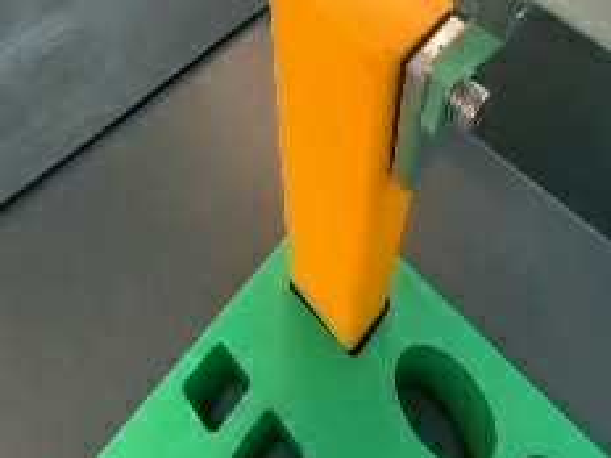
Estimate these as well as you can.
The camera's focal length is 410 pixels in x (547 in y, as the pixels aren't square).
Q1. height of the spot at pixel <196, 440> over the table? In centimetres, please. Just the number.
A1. 4.8

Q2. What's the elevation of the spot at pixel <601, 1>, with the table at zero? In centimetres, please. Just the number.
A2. 22.5

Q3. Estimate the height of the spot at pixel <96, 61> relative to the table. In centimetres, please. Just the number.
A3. 3.0

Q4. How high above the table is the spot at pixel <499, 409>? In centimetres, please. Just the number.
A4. 4.8

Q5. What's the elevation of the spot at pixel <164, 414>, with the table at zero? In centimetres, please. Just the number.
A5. 4.8

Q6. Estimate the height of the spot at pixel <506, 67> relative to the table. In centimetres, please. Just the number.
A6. 5.7

